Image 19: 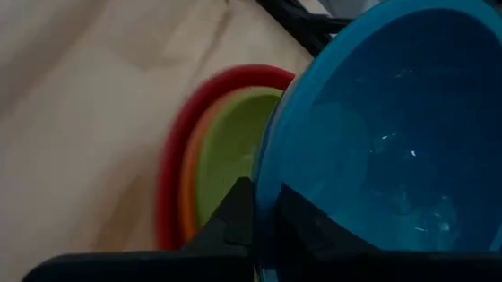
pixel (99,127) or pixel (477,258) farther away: Pixel (99,127).
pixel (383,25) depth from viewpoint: 99 mm.
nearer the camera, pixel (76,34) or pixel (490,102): Pixel (490,102).
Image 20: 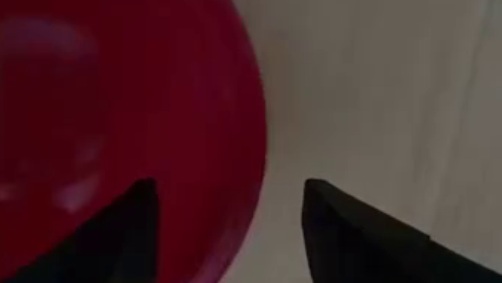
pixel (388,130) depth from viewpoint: 175 mm.
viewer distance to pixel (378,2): 160 mm.
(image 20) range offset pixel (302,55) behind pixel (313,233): 58 mm.
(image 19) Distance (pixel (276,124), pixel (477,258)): 61 mm.
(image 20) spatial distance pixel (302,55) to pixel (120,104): 61 mm.
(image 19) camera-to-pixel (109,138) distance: 263 mm.
